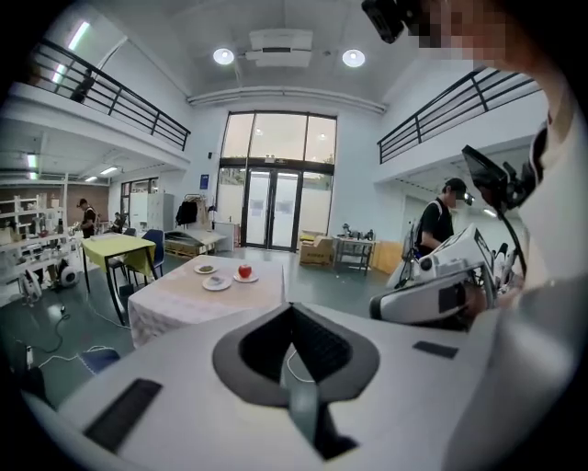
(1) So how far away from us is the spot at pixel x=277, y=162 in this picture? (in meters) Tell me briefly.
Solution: In camera coordinates, the spot at pixel x=277, y=162 has a depth of 3.743 m.
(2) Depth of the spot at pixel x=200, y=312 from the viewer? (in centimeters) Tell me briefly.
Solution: In this image, the depth of the spot at pixel x=200, y=312 is roughly 44.5 cm.
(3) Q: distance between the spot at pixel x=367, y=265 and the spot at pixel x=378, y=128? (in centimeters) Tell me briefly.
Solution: distance from the spot at pixel x=367, y=265 to the spot at pixel x=378, y=128 is roughly 415.5 cm
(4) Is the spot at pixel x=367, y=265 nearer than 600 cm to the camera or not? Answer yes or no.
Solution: Yes.
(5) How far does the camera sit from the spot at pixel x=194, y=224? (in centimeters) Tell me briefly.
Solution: From where the picture was taken, the spot at pixel x=194, y=224 is about 369.2 cm away.
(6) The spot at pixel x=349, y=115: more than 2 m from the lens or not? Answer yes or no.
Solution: Yes.
